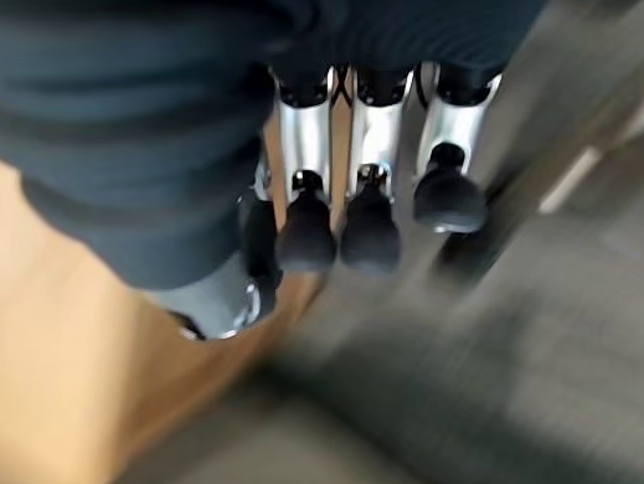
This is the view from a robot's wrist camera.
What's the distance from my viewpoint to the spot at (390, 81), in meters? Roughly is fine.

0.12 m.

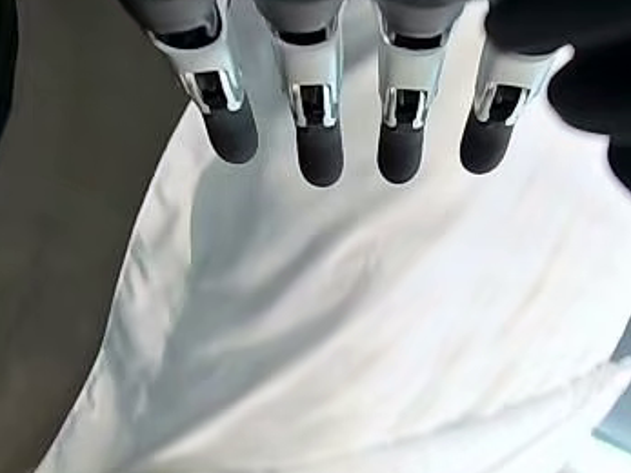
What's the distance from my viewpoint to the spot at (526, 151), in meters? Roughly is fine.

0.40 m.

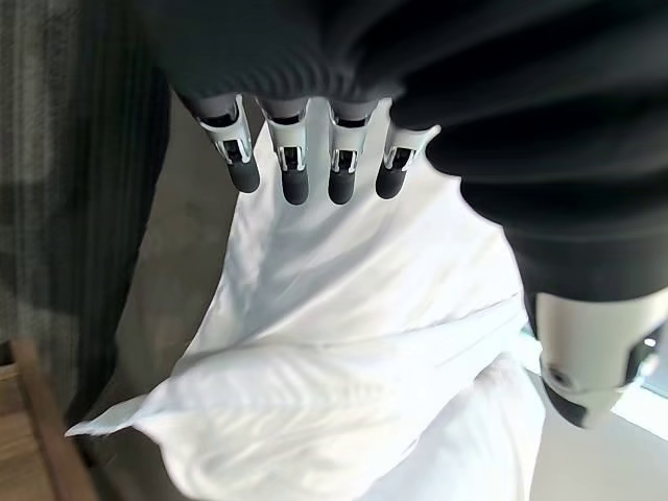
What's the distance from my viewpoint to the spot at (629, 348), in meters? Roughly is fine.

0.08 m.

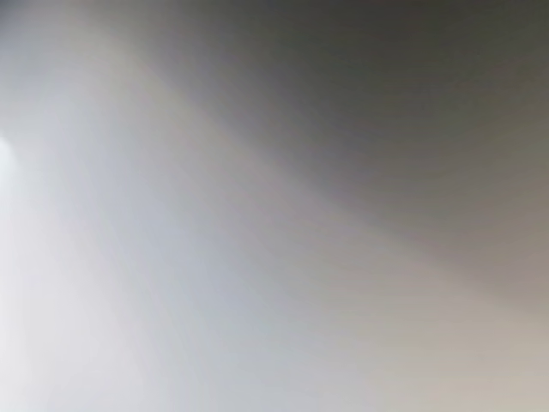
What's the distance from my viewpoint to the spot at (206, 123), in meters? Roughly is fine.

0.09 m.

